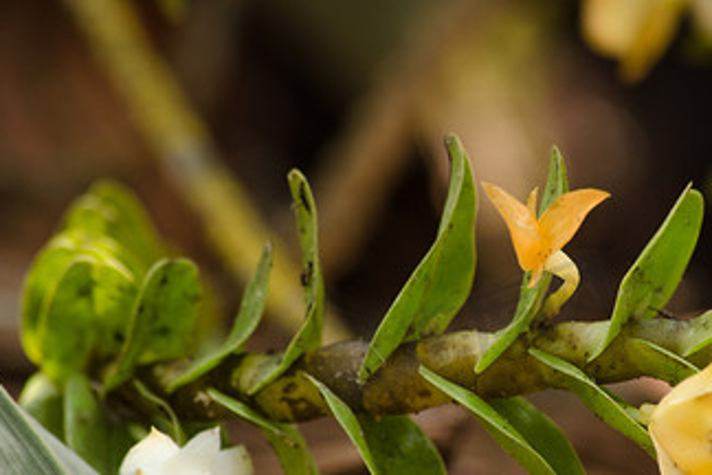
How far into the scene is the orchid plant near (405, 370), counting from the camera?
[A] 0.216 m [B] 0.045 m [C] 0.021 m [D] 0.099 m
A
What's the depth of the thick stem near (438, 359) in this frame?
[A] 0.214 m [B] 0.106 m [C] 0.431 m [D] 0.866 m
A
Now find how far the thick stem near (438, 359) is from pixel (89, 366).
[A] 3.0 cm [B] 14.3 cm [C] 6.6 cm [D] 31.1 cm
C
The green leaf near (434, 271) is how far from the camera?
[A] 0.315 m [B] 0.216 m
B
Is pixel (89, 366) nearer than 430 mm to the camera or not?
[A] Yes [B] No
A
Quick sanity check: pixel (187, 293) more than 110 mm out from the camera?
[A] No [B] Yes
B
